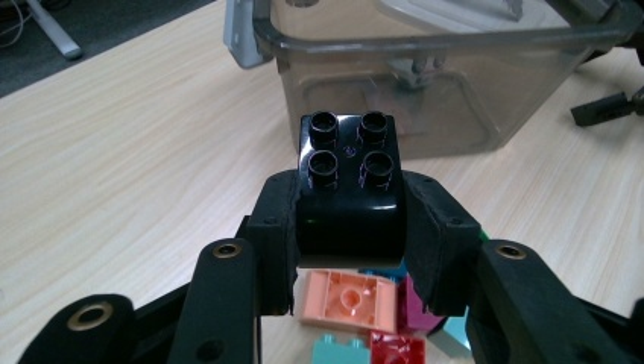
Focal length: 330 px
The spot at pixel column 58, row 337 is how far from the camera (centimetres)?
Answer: Around 5.1 cm.
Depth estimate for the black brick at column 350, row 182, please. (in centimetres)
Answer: Around 9.9 cm.
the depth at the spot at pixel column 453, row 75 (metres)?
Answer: Around 0.202 m.
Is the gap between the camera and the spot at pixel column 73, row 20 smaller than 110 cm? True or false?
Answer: False.
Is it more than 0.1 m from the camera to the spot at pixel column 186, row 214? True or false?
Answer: True.
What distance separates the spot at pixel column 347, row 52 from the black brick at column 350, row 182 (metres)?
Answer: Around 0.101 m.
